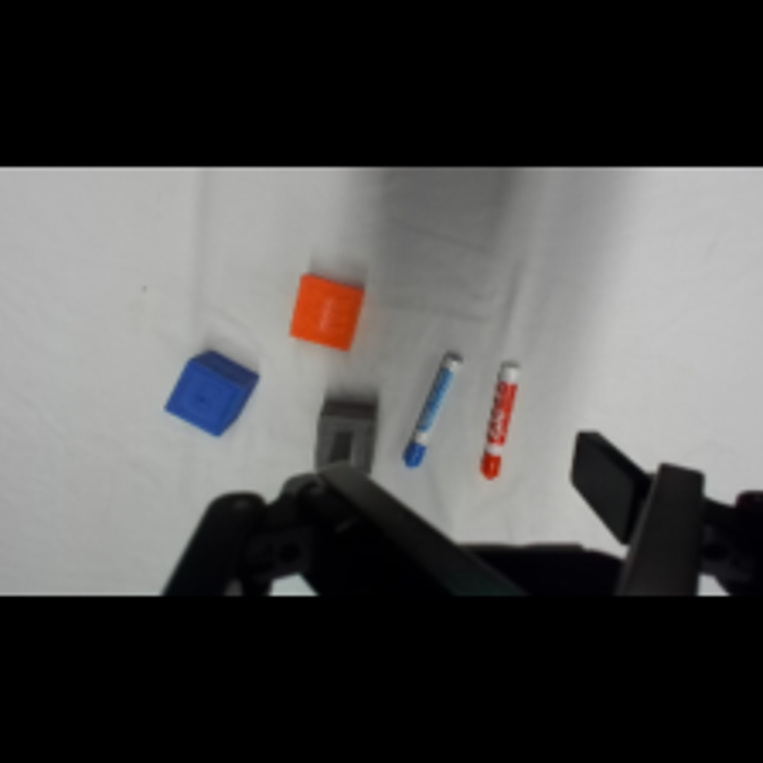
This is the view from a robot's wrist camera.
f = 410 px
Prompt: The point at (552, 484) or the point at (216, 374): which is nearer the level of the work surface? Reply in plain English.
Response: The point at (552, 484) is lower.

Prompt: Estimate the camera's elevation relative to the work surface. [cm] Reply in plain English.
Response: It's 41.6 cm up.

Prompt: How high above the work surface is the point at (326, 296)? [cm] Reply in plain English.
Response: It's 4.9 cm up.

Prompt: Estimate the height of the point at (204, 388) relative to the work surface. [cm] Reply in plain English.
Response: It's 4.9 cm up.

